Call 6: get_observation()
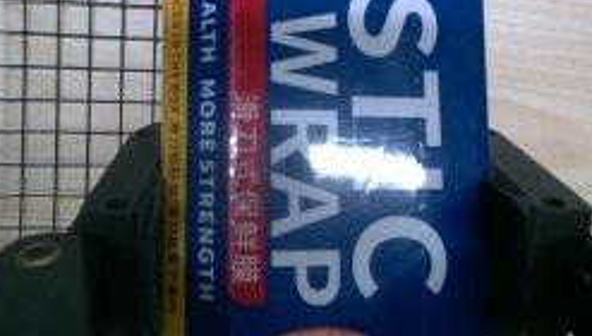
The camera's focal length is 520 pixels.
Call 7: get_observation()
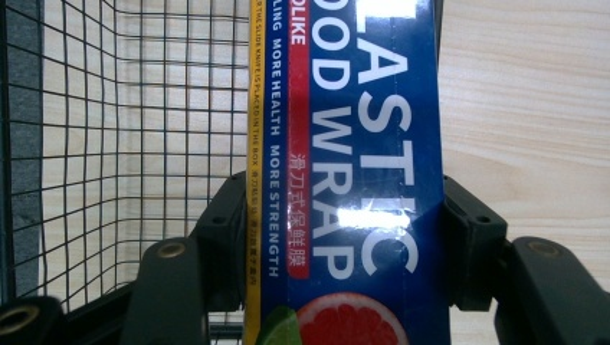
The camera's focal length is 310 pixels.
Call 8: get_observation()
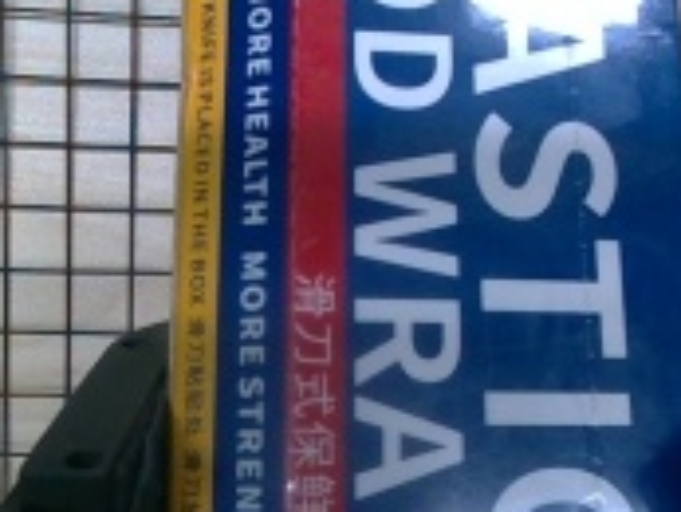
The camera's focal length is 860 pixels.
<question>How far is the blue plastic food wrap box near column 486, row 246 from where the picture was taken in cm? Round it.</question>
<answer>8 cm</answer>
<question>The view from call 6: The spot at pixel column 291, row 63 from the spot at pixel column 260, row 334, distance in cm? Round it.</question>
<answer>4 cm</answer>
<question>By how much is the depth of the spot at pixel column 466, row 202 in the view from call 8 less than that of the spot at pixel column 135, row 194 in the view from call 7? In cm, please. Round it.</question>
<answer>11 cm</answer>
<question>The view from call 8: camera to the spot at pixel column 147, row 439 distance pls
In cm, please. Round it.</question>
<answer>7 cm</answer>
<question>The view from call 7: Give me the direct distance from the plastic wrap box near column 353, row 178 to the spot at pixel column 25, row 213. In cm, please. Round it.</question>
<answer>106 cm</answer>
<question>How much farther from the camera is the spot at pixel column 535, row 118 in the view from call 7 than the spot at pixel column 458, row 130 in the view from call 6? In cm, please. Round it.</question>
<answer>11 cm</answer>
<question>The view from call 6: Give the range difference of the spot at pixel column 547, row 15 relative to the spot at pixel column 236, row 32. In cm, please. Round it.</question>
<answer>15 cm</answer>
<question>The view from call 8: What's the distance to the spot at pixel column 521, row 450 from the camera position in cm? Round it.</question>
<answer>7 cm</answer>
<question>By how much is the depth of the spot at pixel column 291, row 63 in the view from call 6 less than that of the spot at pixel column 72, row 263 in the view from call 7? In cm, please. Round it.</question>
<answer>10 cm</answer>
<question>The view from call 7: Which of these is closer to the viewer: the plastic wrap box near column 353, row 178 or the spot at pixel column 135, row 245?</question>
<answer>the plastic wrap box near column 353, row 178</answer>
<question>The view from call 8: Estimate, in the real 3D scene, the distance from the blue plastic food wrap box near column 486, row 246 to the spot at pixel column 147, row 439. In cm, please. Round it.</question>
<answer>3 cm</answer>
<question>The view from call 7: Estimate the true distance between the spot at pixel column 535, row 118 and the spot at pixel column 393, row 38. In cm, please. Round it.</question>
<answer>17 cm</answer>
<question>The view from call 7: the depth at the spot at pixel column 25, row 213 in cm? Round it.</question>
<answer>82 cm</answer>
